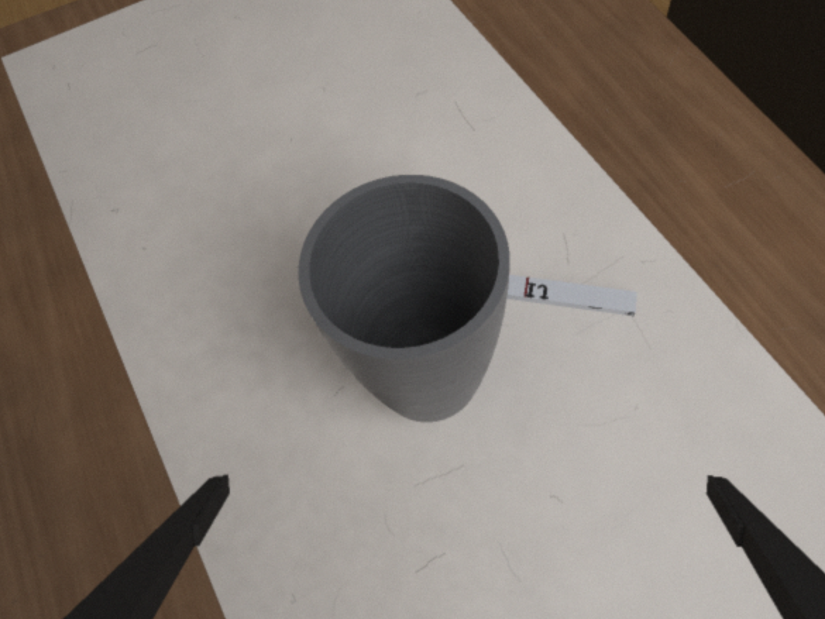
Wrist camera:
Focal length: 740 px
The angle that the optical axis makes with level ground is 63 deg.
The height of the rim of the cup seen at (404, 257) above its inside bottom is 113 mm.
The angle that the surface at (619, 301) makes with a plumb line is 90 deg.
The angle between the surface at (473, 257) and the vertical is 5 deg.
